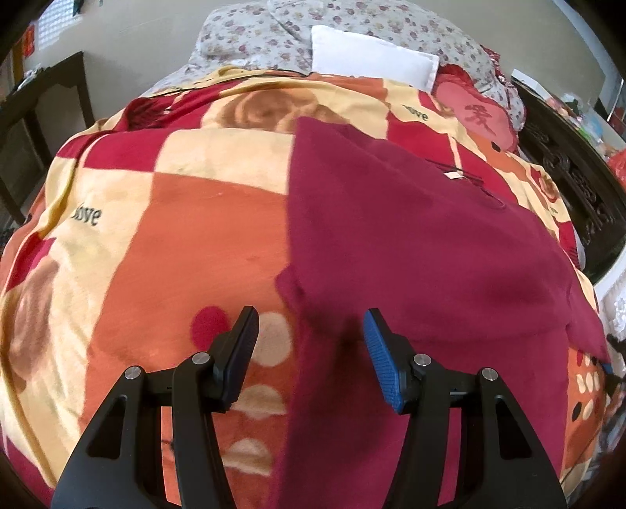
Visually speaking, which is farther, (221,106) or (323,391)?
(221,106)

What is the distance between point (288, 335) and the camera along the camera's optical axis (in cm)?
15.7

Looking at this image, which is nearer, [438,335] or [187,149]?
[438,335]

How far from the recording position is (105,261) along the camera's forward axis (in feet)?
0.474

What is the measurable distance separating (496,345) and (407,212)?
0.137 m

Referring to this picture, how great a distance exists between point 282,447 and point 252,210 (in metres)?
0.170

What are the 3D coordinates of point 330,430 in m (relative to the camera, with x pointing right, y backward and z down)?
(0.012, -0.116, 0.104)

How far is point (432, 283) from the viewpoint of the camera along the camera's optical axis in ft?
0.508

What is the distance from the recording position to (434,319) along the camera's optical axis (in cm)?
14.8

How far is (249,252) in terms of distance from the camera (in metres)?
0.175

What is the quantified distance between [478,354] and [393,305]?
0.089 m

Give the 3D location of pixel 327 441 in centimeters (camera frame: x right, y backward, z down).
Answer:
(1.0, -11.1, 11.0)

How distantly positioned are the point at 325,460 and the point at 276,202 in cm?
18.5

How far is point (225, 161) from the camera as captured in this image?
0.600ft

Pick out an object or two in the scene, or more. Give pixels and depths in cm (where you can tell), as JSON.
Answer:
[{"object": "white pillow", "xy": [372, 54], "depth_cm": 50.1}, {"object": "dark table", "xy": [64, 73]}, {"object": "dark red garment", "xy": [411, 250], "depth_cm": 16.3}]

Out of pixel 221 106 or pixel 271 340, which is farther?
pixel 221 106

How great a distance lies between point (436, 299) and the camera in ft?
0.496

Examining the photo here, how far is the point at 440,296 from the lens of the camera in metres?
0.152
